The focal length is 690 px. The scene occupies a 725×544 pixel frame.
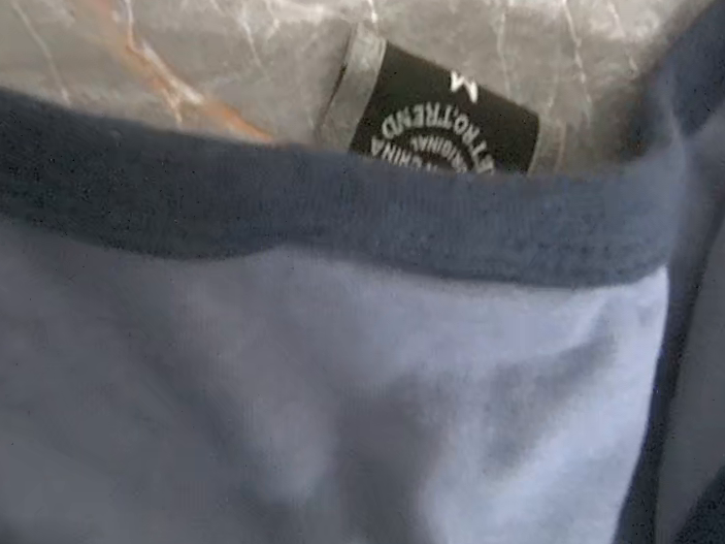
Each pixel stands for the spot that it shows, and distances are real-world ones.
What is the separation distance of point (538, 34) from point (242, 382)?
0.079 metres

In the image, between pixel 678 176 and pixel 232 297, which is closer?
pixel 232 297

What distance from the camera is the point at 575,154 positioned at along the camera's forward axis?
0.131 meters

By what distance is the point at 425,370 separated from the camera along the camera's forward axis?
108 millimetres

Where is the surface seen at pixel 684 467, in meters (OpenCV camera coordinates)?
(0.050, 0.029, 0.118)

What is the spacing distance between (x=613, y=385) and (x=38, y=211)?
91 mm

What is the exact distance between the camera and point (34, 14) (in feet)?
0.307

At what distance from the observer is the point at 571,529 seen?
114mm

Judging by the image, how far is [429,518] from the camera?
0.105 meters

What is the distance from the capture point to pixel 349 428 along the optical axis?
10.3 centimetres

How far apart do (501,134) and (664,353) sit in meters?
0.044

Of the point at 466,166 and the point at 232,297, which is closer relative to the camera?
the point at 232,297

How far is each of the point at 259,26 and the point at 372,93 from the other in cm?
2.1

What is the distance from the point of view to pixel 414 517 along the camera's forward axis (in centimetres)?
10.4

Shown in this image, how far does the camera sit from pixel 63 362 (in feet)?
0.294

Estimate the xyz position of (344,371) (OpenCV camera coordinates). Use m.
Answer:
(-0.003, 0.014, 0.104)

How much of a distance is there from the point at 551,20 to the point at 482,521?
0.268 feet

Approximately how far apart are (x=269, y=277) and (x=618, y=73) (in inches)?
3.07

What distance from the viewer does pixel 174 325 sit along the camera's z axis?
0.313ft

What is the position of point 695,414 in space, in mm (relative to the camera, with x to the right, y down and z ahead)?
(52, 21, 119)
